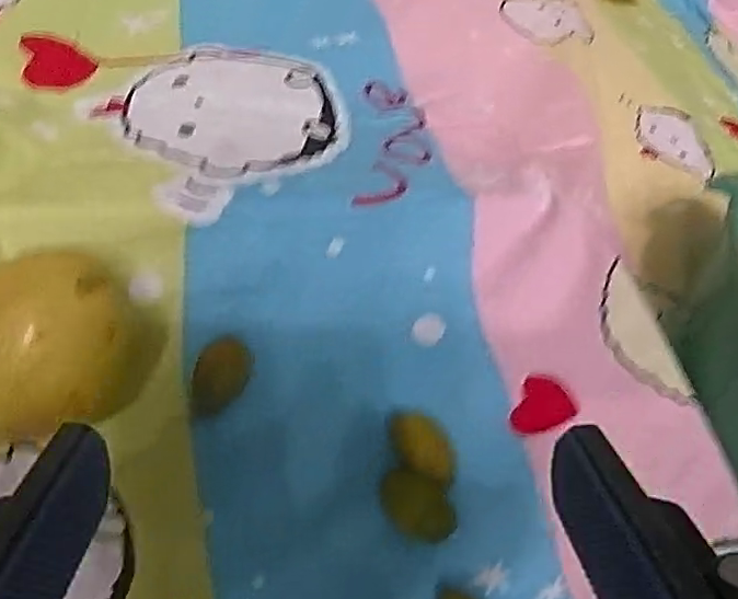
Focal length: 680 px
closer to camera: the surface at x=719, y=470 or the surface at x=481, y=141?
(A) the surface at x=719, y=470
(B) the surface at x=481, y=141
=> (A)
how far apart the surface at x=291, y=218 and the surface at x=481, y=141
(A) 2.7 centimetres
(B) 5.9 centimetres
(C) 1.3 centimetres
(D) 12.9 centimetres
=> (D)
Camera-to-surface at x=410, y=283 range?
(A) 128.1 centimetres
(B) 59.1 centimetres
(C) 27.3 centimetres
=> (C)
depth from camera for the surface at x=311, y=180
(A) 149.9 centimetres
(B) 84.4 centimetres
(C) 47.6 centimetres
(D) 26.8 centimetres
=> (D)
